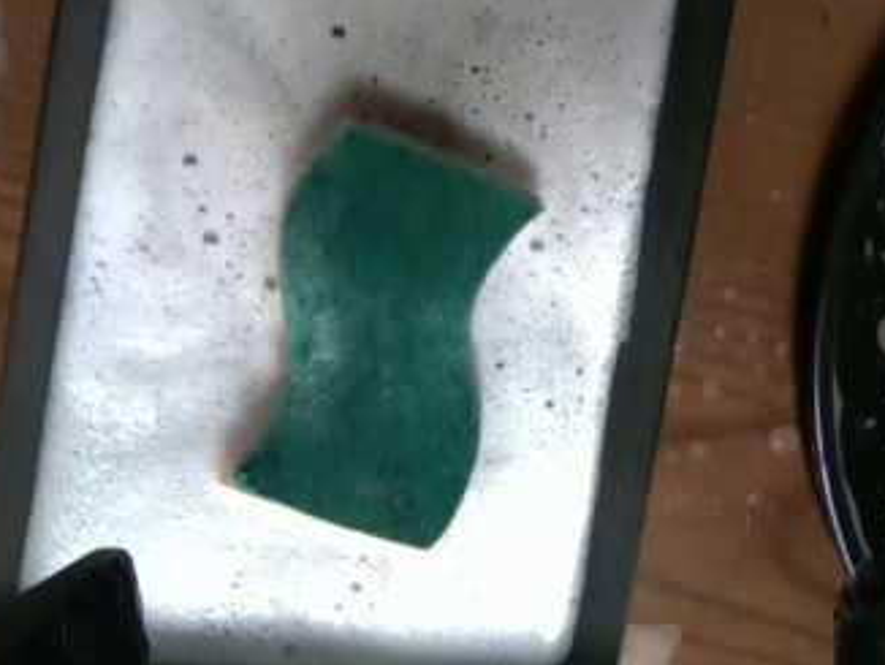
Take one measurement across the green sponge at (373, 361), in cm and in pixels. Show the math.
Real span ≈ 11.5 cm
Edges: (333, 523), (428, 147)
Apparent span = √((428 - 333)² + (523 - 147)²) = 388 px
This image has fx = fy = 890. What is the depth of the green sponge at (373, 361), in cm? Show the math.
Distance = focal length · real span / apparent span = 890 · 11.5 / 388 = 26.4 cm
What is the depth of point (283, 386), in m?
0.26
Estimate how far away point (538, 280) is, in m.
0.29
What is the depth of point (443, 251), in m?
0.26
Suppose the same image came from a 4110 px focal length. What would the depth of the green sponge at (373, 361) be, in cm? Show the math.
Distance = focal length · real span / apparent span = 4110 · 11.5 / 388 = 121.8 cm
